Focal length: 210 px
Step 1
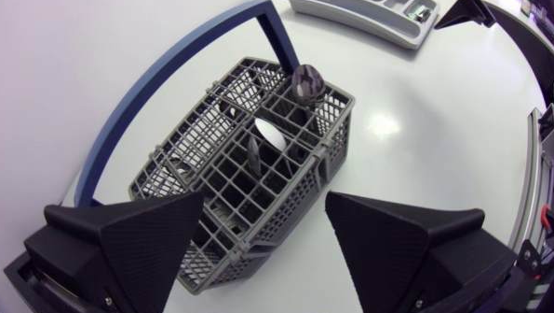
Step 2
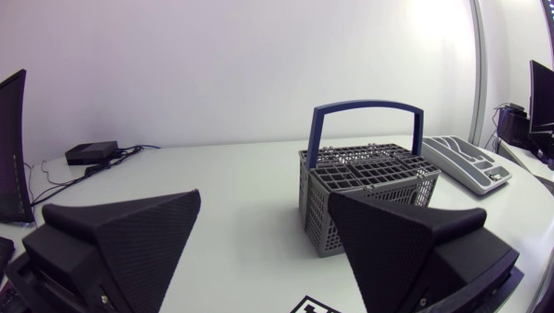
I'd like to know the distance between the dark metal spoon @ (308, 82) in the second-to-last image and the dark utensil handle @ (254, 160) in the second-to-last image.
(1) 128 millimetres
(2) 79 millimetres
(2)
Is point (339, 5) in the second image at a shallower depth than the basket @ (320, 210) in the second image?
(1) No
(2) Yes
(1)
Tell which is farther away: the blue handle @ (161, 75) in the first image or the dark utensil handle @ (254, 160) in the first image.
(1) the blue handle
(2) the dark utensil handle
(2)
